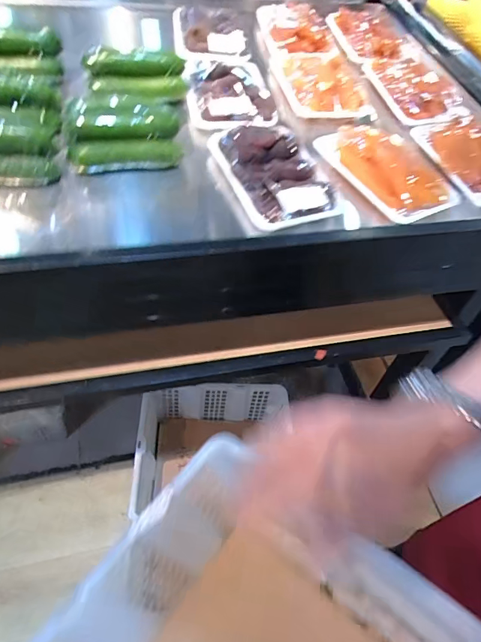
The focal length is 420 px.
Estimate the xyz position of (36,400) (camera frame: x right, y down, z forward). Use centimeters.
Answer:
(-26.7, 10.4, 55.5)

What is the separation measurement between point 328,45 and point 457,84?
0.229 m

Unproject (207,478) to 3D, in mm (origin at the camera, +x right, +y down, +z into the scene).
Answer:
(-40, 190, 509)

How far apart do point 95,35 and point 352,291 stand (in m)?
0.787

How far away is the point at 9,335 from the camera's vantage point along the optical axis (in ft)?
1.523

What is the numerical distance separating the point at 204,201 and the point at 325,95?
0.294 metres

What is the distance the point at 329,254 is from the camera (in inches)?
18.57

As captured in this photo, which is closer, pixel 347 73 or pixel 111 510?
pixel 347 73

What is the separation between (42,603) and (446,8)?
1.511 m

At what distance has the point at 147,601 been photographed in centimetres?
51.2

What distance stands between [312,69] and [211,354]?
488mm

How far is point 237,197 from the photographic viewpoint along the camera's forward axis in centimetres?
50.8

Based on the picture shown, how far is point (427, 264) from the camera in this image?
534mm

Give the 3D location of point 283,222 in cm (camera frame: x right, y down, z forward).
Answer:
(5.0, -11.4, 48.9)

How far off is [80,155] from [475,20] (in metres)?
0.829

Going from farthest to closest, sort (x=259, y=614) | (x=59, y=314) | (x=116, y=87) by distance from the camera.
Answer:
(x=116, y=87) → (x=259, y=614) → (x=59, y=314)

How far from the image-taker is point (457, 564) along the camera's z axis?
0.402m

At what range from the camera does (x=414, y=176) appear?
562mm

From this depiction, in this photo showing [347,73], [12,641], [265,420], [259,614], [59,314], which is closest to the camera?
[59,314]

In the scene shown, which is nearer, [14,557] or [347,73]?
[347,73]

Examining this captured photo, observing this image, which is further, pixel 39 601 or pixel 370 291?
pixel 39 601

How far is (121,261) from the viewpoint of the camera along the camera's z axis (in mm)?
409

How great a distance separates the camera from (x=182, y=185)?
1.759 feet
